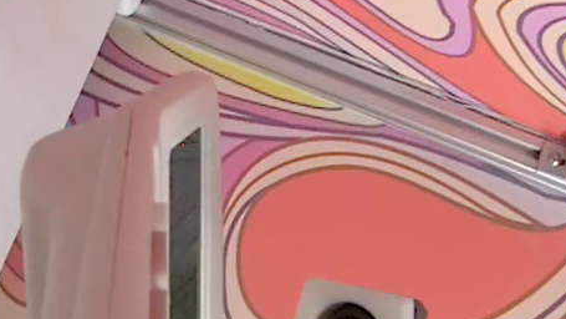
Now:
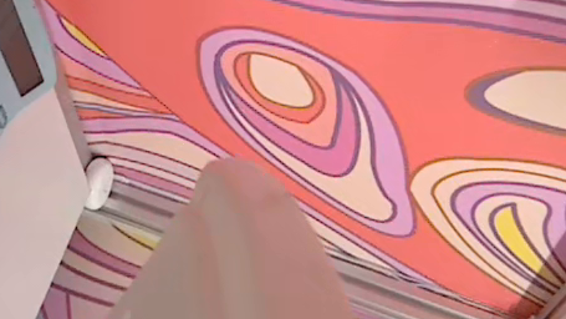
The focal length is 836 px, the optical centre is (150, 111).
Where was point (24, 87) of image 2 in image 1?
out of view
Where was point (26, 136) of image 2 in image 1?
out of view
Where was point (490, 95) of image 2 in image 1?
out of view
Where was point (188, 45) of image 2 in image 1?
out of view
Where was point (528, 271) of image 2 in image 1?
out of view
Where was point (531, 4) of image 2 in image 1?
out of view
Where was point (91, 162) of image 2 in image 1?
out of view
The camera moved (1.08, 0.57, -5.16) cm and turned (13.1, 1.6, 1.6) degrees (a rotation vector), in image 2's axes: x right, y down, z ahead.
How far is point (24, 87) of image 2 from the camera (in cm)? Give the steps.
Match in image 1: out of view, so can't triangulate
Depth ≈ 53.7 cm
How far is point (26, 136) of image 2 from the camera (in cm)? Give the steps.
Match in image 1: out of view, so can't triangulate
Depth ≈ 64.5 cm
